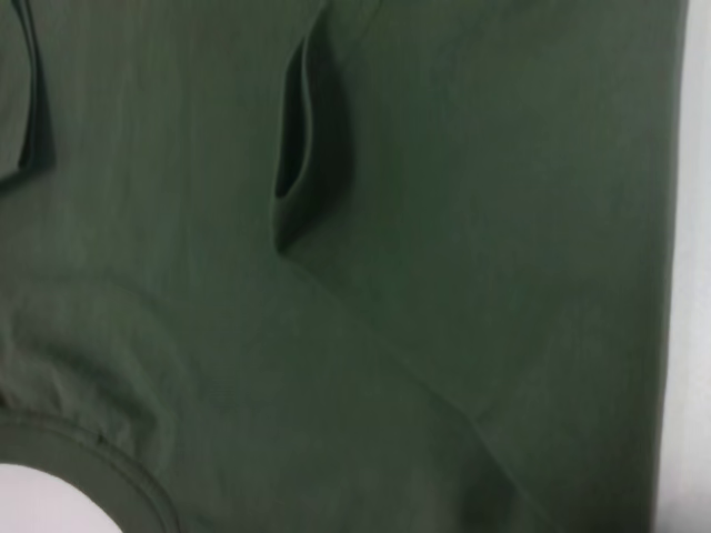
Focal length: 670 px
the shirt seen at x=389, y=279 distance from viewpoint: 23.7 cm.
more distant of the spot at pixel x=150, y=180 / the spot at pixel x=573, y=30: The spot at pixel x=150, y=180.
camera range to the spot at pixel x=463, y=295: 22.1 cm.
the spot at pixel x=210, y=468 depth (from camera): 28.2 cm.
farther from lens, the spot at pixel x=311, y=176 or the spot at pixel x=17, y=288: The spot at pixel x=17, y=288.
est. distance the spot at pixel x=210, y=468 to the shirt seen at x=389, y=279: 11.6 cm.
